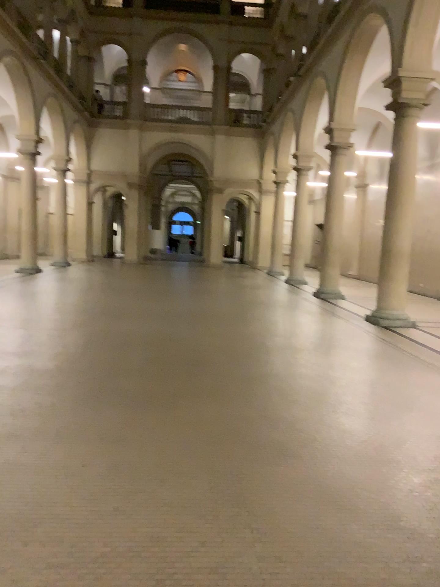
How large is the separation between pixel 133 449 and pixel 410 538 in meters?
1.81

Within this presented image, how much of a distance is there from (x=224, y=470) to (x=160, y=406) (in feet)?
4.05

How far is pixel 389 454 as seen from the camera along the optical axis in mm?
3520

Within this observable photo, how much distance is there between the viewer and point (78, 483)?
2.90 meters

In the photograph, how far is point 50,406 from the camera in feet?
13.5

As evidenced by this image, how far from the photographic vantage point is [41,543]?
7.72 ft

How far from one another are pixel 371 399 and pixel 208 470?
2168 mm

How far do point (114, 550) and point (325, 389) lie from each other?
3008 mm

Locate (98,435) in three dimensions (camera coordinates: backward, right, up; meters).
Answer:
(-3.57, -0.88, -1.09)

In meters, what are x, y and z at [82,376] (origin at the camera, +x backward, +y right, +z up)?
(-4.89, -1.37, -0.89)

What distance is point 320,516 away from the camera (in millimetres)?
2686

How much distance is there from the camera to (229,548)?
7.82 feet

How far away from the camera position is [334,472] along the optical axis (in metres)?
3.19

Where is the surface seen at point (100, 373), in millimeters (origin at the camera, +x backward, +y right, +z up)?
(-4988, -1211, -887)

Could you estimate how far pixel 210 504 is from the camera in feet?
8.99

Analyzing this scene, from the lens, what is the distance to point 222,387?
4832 millimetres
